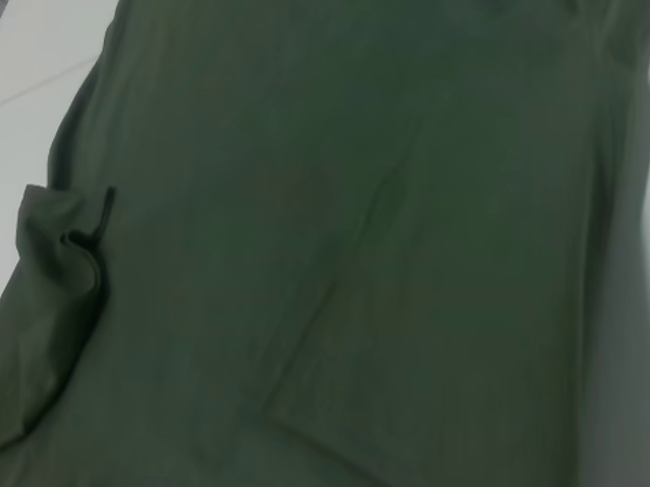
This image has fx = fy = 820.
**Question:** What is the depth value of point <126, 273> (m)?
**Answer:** 0.492 metres

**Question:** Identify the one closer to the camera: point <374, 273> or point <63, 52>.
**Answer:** point <374, 273>

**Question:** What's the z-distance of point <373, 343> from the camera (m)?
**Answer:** 0.328 metres

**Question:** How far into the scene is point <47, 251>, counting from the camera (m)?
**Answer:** 0.556 metres

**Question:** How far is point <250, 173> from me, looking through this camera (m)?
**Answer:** 0.446 metres

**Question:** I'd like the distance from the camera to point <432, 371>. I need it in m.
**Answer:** 0.300 metres

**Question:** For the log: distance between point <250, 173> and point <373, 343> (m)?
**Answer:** 0.153 metres

